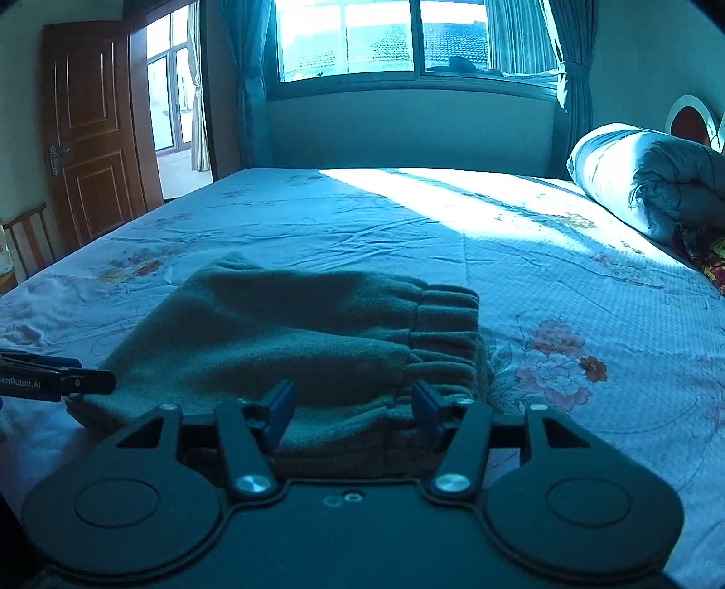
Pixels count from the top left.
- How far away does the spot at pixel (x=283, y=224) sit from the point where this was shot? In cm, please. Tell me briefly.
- About 60.5 centimetres from the camera.
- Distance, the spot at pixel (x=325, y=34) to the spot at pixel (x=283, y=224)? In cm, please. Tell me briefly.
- ~169.3 centimetres
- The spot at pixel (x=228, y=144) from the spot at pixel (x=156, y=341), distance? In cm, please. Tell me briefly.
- Straight line: 187.5 centimetres.
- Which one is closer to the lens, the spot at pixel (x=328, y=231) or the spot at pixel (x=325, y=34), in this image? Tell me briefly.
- The spot at pixel (x=328, y=231), by the look of it.
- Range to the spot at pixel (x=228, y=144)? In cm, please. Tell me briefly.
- Roughly 170.1 centimetres from the viewpoint.
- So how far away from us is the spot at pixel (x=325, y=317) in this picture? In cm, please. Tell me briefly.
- Roughly 25.2 centimetres.
